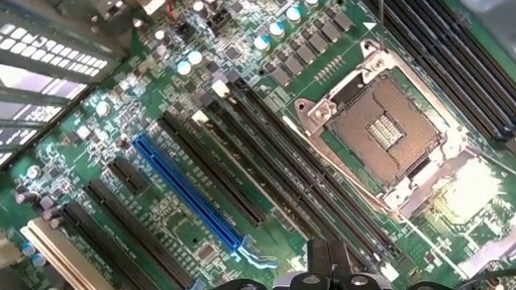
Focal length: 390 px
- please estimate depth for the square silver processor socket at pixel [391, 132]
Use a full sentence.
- The square silver processor socket at pixel [391, 132] appears at a camera distance of 25 centimetres.
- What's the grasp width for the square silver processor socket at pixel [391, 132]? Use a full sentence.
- For the square silver processor socket at pixel [391, 132], the width is 9 centimetres.
